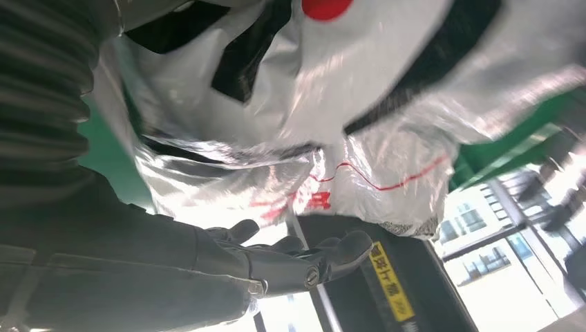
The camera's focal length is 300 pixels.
I'm wondering how far pixel (520, 146) is from pixel (475, 162). (Unit: mm)
~64 millimeters.
Is pixel (475, 162) more remote from the camera than pixel (520, 146)? True or false?
True.
What's the distance from my viewpoint to pixel (553, 111)? (Unit: mm)
~321 millimeters.
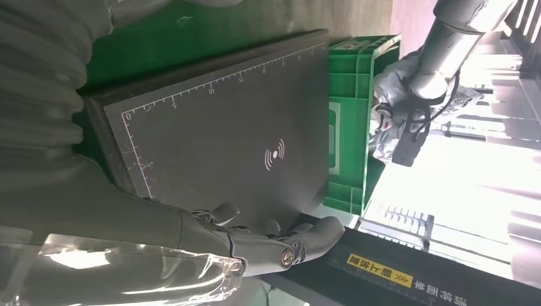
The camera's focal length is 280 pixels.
What's the distance from my viewpoint to pixel (189, 204)? (Unit: mm)
~290 millimeters.
